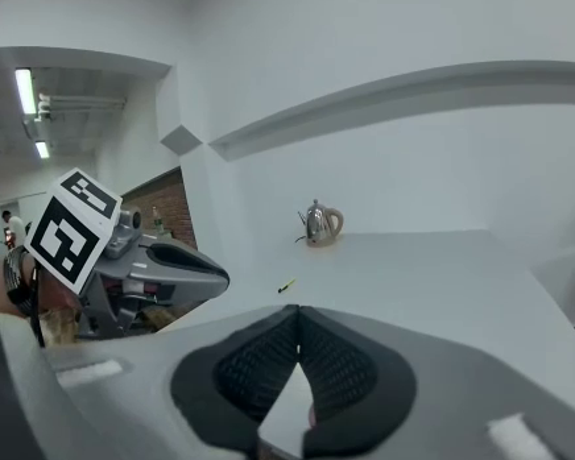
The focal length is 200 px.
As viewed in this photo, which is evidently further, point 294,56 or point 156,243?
point 294,56

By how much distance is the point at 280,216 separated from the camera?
4.194ft

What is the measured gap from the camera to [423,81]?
0.61 metres

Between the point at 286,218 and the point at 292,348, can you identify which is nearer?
the point at 292,348

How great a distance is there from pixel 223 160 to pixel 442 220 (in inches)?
55.36

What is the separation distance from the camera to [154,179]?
2.12 metres

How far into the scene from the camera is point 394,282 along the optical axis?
551 mm

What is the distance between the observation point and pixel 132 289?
0.15 meters

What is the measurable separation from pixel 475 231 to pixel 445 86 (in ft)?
2.19

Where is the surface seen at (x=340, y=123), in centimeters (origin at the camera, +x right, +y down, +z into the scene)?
(26.7, -53.3, 89.6)

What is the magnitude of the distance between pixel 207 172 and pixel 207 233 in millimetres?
466

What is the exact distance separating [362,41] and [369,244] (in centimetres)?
89.9

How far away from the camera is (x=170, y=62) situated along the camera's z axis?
101.0cm

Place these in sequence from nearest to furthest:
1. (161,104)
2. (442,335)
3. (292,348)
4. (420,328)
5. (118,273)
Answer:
(292,348) → (118,273) → (442,335) → (420,328) → (161,104)

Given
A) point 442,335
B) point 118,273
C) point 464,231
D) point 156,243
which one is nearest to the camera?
point 118,273

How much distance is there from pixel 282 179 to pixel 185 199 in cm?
125.5

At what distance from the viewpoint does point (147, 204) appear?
2583mm

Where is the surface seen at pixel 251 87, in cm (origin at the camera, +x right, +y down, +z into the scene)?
(-20.8, -78.0, 93.8)

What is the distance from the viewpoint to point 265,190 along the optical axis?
1277 millimetres

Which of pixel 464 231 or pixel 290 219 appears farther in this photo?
pixel 290 219

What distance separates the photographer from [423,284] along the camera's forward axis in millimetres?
501

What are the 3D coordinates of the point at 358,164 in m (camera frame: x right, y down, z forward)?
(0.350, -0.325, 0.922)

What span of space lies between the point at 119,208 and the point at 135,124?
3.02 metres
